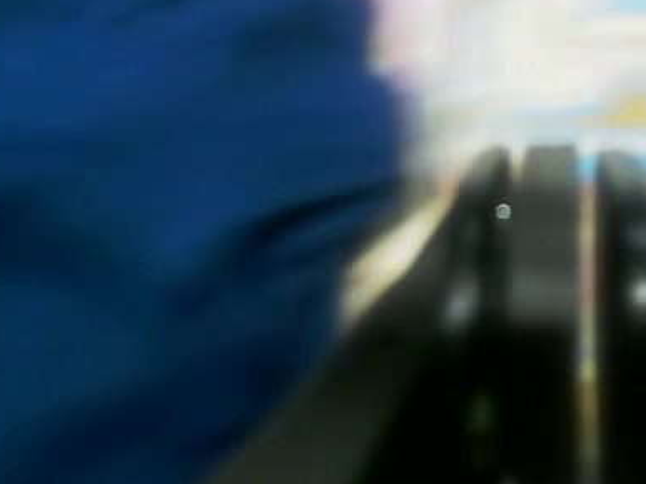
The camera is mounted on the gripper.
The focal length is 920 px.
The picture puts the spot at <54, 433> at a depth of 0.19 m.
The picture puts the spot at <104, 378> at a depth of 0.19 m.
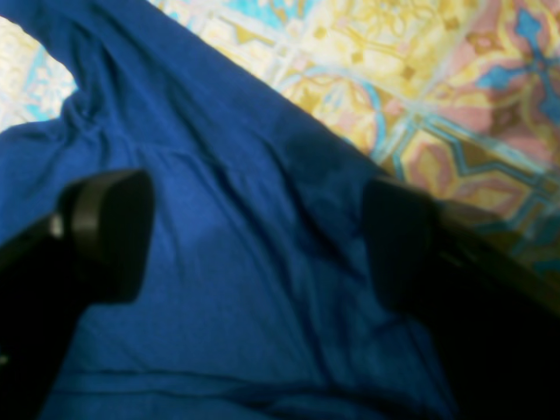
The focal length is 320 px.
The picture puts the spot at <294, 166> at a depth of 0.22 m.
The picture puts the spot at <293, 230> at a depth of 0.22 m.
